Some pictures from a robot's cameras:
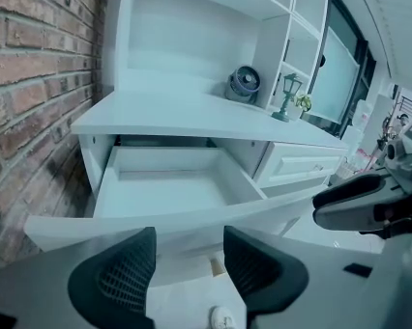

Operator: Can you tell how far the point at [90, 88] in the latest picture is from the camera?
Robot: Maybe 464 mm.
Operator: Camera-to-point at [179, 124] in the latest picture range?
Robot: Its depth is about 241 mm.
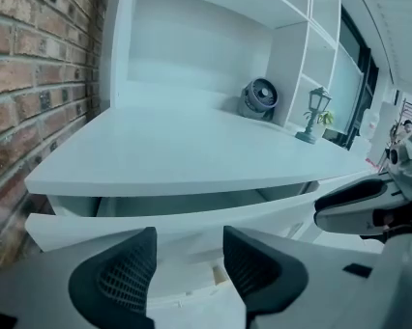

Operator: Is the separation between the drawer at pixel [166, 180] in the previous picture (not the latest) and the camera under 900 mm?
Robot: Yes
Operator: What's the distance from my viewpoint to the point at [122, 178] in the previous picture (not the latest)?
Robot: Roughly 366 mm from the viewpoint.
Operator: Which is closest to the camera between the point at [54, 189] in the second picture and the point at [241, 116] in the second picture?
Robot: The point at [54, 189] in the second picture is closest.
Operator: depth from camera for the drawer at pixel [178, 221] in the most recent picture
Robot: The camera is 104 mm from the drawer at pixel [178, 221] in the most recent picture.
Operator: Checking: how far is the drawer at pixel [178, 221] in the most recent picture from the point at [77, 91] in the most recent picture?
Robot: They're about 538 mm apart.
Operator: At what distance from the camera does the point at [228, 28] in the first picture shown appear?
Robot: Estimated at 665 mm.
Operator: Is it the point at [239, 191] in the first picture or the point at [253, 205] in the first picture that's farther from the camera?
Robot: The point at [239, 191] in the first picture, it's more distant.
